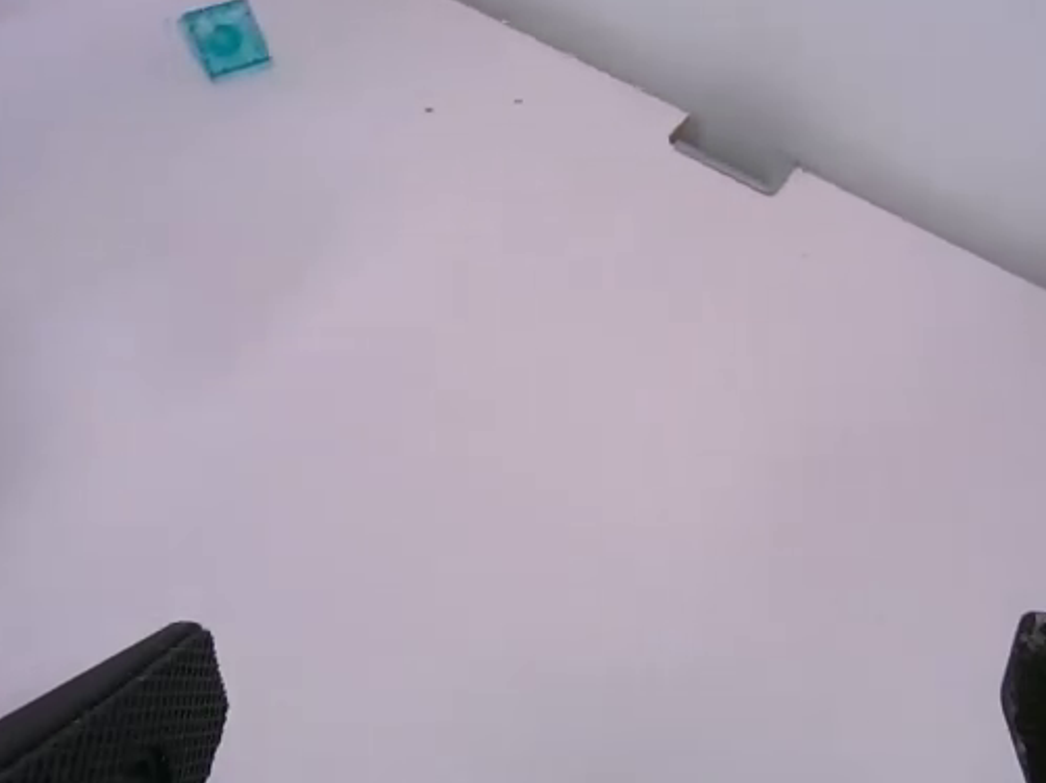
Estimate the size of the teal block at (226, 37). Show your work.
Actual span: about 3.4 cm
Opposite edges: (192, 47), (258, 29)
Span in the image = sqrt((258 - 192)^2 + (47 - 29)^2) = 68 px
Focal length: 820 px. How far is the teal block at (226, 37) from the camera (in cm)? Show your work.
Distance from the camera = focal length * actual span / span in the image = 820 * 3.4 / 68 = 41.0 cm
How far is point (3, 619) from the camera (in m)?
0.261
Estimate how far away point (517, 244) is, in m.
0.379
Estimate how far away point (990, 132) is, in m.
0.392
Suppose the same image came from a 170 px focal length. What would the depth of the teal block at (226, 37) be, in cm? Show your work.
Distance from the camera = focal length * actual span / span in the image = 170 * 3.4 / 68 = 8.5 cm
